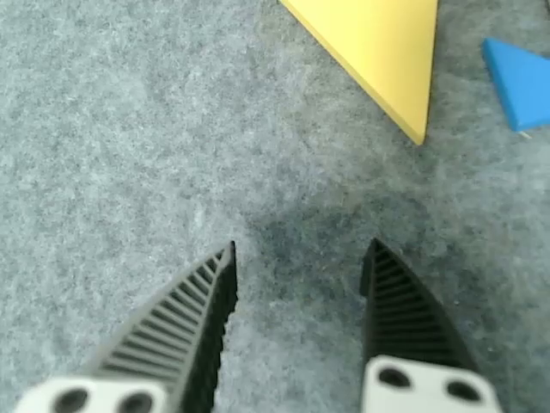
Let me check the distance from the spot at pixel (488, 126) to the spot at pixel (161, 67). I need it in cm. Round it. Answer in a sentence.

The straight-line distance between the spot at pixel (488, 126) and the spot at pixel (161, 67) is 12 cm.

What is the depth value of the spot at pixel (425, 284)? I need it in cm. Round it. Answer in a sentence.

The range from the camera to the spot at pixel (425, 284) is 12 cm.

What's farther from the viewpoint: the spot at pixel (41, 235) or the spot at pixel (488, 126)? Answer in a sentence.

Checking the spot at pixel (41, 235) against the spot at pixel (488, 126), the farther from the camera turns out to be the spot at pixel (41, 235).

In the actual world, the spot at pixel (184, 117) is how far from the spot at pixel (264, 253)? I need it in cm. Round it. Answer in a sentence.

The distance of the spot at pixel (184, 117) from the spot at pixel (264, 253) is about 6 cm.

Find the distance between the spot at pixel (489, 198) and the camera. I need it in cm. Round it. Answer in a sentence.

The photo places the spot at pixel (489, 198) at a depth of 12 cm.

What is the depth value of the spot at pixel (264, 253)? I need it in cm. Round it. Answer in a sentence.

From the viewpoint of this photo, the spot at pixel (264, 253) is 14 cm away.

The spot at pixel (425, 284) from the spot at pixel (489, 198), distance? I need it in cm. Round it. Answer in a sentence.

The straight-line distance between the spot at pixel (425, 284) and the spot at pixel (489, 198) is 3 cm.

